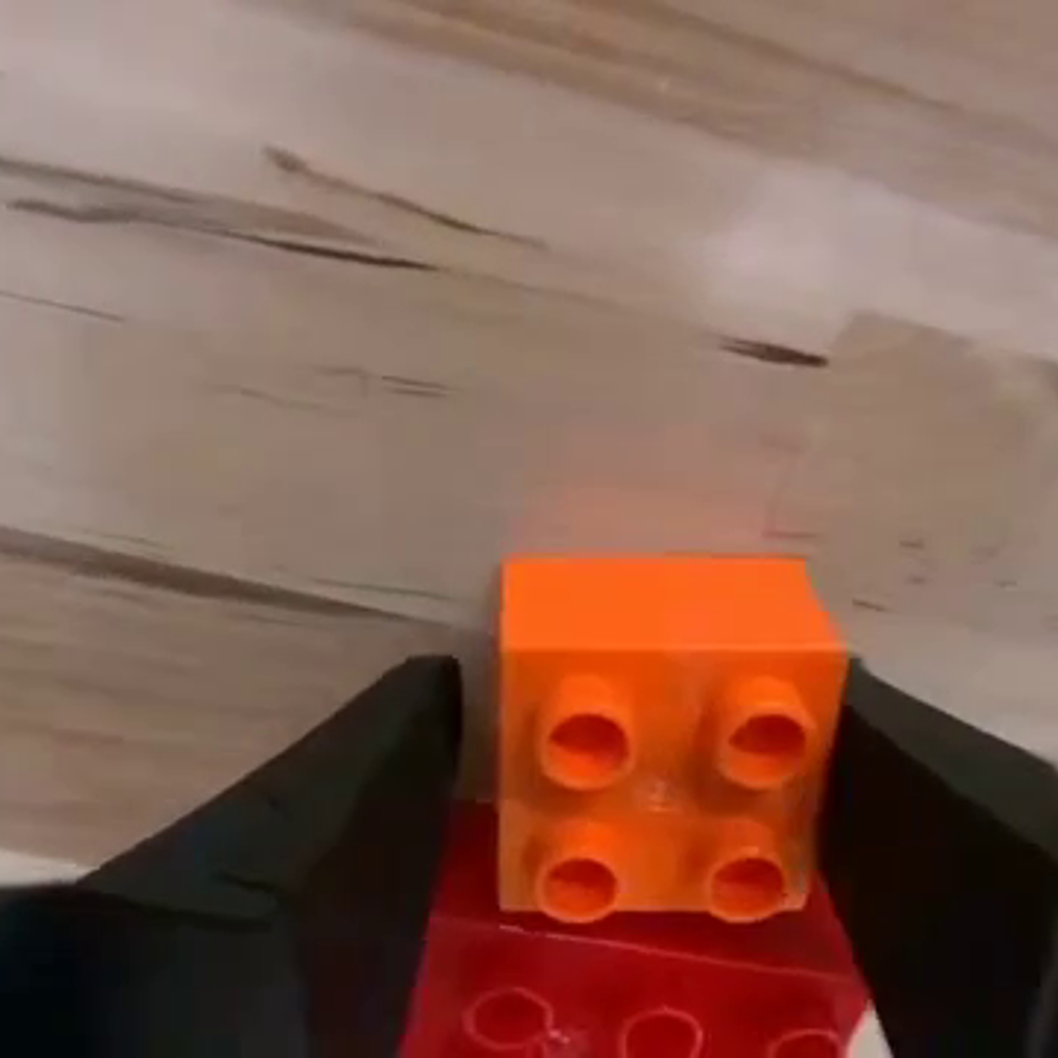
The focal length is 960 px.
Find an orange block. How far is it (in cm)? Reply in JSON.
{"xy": [671, 671], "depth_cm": 8.7}
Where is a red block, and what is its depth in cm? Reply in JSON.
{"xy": [636, 985], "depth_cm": 10.4}
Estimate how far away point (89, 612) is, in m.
0.108
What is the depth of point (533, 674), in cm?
8.7
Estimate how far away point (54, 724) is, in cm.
11.3
